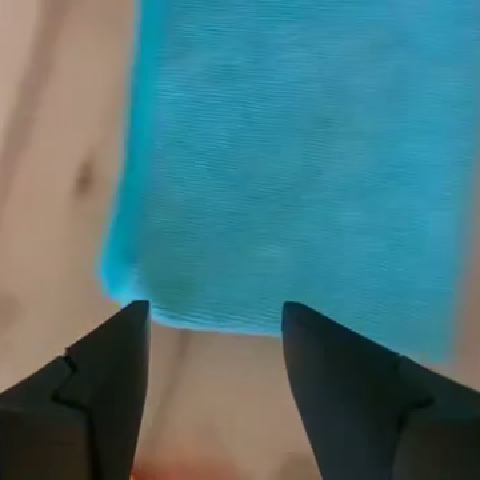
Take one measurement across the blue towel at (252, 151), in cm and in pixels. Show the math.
True size ~ 15.0 cm
Edges: (129, 135), (475, 181)
Size in pixels = sqrt((475 - 129)**2 + (181 - 135)**2) = 349 px
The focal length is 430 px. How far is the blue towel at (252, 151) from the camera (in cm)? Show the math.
Distance = focal length * true size / size in pixels = 430 * 15.0 / 349 = 18.5 cm
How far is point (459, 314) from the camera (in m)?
0.183
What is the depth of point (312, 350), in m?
0.086
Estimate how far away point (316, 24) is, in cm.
17.7
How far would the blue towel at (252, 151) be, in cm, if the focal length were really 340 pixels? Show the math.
Distance = focal length * true size / size in pixels = 340 * 15.0 / 349 = 14.6 cm
